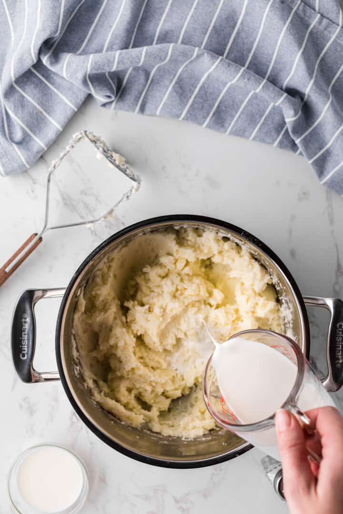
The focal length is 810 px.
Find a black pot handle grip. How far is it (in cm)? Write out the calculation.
Position in the image: (28, 335)
Endpoints: (26, 382), (31, 290)
Size in the image = √((31 - 26)² + (382 - 290)²) = 92 px
Real size ≈ 9.3 cm
Distance = focal length × real size / size in the image = 810 × 9.3 / 92 = 81.9 cm
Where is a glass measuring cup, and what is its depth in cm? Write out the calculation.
Position in the image: (294, 401)
Endpoints: (215, 420), (315, 374)
Size in the image = √((315 - 215)² + (420 - 374)²) = 110 px
Real size ≈ 9.3 cm
Distance = focal length × real size / size in the image = 810 × 9.3 / 110 = 68.5 cm
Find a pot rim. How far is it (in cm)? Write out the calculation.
Position in the image: (149, 224)
Endpoints: (121, 453), (219, 220)
Size in the image = √((219 - 121)² + (453 - 220)²) = 253 px
Real size ≈ 24.5 cm
Distance = focal length × real size / size in the image = 810 × 24.5 / 253 = 78.4 cm
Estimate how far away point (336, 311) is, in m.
0.807
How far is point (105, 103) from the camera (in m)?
0.895
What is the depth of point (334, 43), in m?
0.877
